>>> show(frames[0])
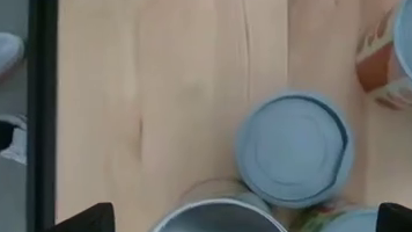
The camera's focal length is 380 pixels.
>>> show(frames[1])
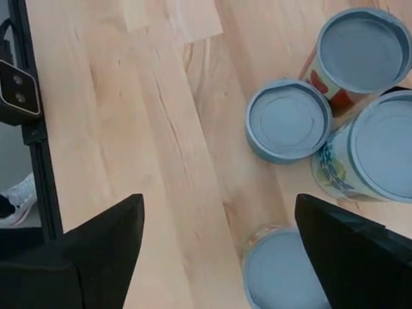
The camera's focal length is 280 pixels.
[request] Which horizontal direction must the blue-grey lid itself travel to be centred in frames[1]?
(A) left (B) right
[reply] (A) left
